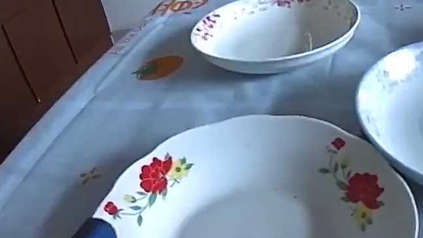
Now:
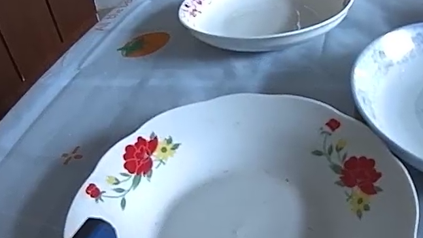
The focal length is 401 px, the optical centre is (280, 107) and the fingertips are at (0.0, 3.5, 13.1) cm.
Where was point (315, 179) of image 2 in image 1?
[322, 195]
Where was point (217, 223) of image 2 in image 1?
out of view
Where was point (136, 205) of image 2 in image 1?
[151, 222]
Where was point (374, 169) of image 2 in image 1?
[377, 185]
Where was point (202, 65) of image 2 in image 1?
[214, 87]
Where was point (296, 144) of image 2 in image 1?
[304, 163]
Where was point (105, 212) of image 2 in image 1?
[122, 228]
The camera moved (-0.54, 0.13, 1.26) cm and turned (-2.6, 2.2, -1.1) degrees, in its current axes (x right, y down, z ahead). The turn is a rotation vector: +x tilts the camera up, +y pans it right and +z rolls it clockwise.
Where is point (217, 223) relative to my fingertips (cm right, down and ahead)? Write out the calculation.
Match in image 1: out of view, so can't triangulate
Depth ≈ 21.3 cm
Right of the camera ≈ -3.5 cm
Down from the camera ≈ 6.4 cm
Offset = (right, down, depth) - fingertips = (-3.5, 6.4, 21.3) - (0.0, 3.5, 13.1) = (-3.5, 2.9, 8.2) cm
Between the fingers? no
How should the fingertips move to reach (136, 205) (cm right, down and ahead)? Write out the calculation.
Match in image 1: (151, 222)
Lens distortion: too large to triangulate
Depth ≈ 21.4 cm
Right of the camera ≈ -8.3 cm
Down from the camera ≈ 5.7 cm
Offset = (right, down, depth) - fingertips = (-8.3, 5.7, 21.4) - (0.0, 3.5, 13.1) = (-8.3, 2.2, 8.3) cm
Between the fingers? no
